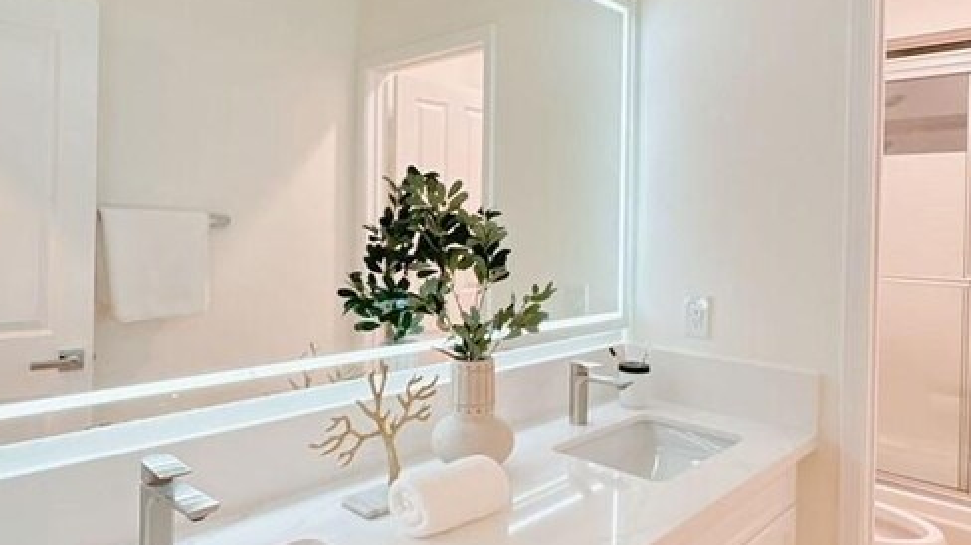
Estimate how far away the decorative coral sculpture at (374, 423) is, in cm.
135.5
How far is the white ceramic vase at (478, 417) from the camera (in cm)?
136.1
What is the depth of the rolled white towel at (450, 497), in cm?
113.4
